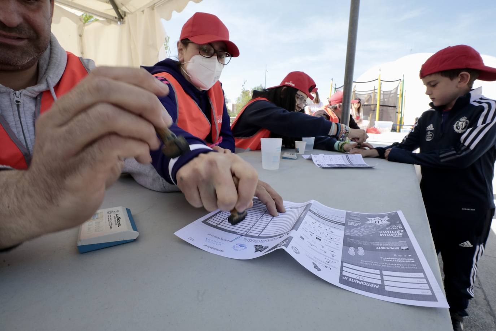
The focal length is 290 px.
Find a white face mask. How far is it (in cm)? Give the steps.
Location: (203, 71)
Endpoints: (181, 66), (220, 74)
Span in the image = √((220 − 181)² + (74 − 66)²) = 40 px
Actual span ≈ 14.5 cm
Depth = focal length × actual span ÷ span in the image = 290 × 14.5 ÷ 40 = 105.1 cm
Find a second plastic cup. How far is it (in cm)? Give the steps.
Location: (270, 153)
Endpoints: (270, 170), (271, 138)
Span in the image = √((271 − 270)² + (170 − 138)²) = 32 px
Actual span ≈ 11.2 cm
Depth = focal length × actual span ÷ span in the image = 290 × 11.2 ÷ 32 = 101.5 cm
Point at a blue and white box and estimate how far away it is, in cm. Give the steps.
Location: (107, 229)
Endpoints: (77, 241), (133, 219)
Span in the image = √((133 − 77)² + (241 − 219)²) = 60 px
Actual span ≈ 11.0 cm
Depth = focal length × actual span ÷ span in the image = 290 × 11.0 ÷ 60 = 53.2 cm
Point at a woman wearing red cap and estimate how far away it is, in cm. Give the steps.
Location: (203, 119)
Endpoints: (188, 20), (218, 207)
Span in the image = √((218 − 188)² + (207 − 20)²) = 189 px
Actual span ≈ 68.4 cm
Depth = focal length × actual span ÷ span in the image = 290 × 68.4 ÷ 189 = 105.0 cm
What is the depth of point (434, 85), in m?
1.156
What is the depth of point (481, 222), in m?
1.031
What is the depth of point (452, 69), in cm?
110.6
